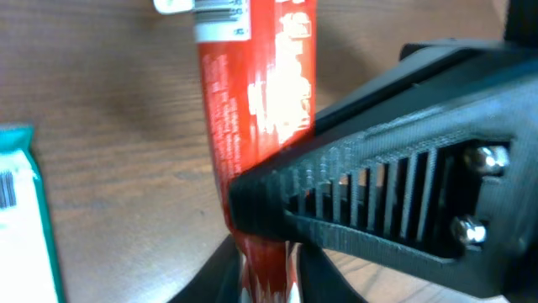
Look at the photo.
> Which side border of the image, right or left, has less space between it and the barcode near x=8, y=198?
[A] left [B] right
[A]
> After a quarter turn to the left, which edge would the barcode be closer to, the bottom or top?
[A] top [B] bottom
[B]
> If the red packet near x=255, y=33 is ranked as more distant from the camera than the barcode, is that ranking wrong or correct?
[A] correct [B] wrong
[B]
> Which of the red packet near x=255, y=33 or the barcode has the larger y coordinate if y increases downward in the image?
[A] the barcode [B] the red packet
[A]
